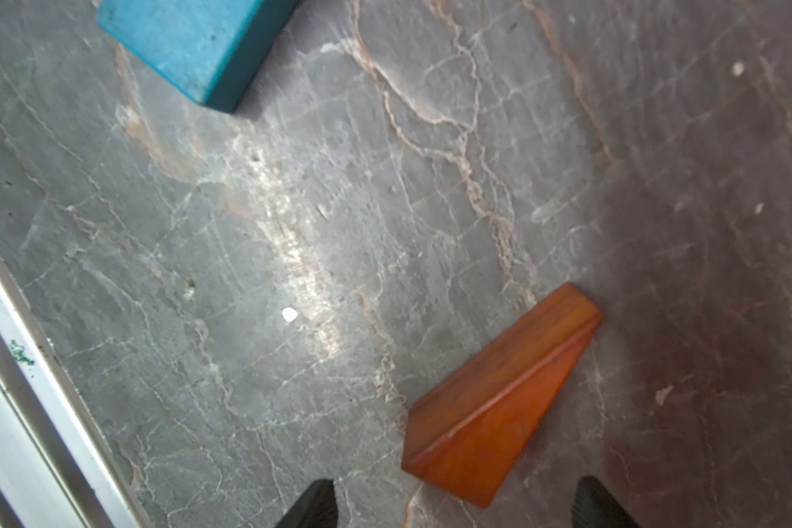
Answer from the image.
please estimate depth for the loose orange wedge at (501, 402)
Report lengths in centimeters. Its depth is about 9.8 centimeters.
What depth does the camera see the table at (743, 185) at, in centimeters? It's about 11.7 centimeters away.
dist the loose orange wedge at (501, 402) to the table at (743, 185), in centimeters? That's roughly 9.5 centimeters.
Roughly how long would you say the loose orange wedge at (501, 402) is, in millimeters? It's about 62 millimeters long.
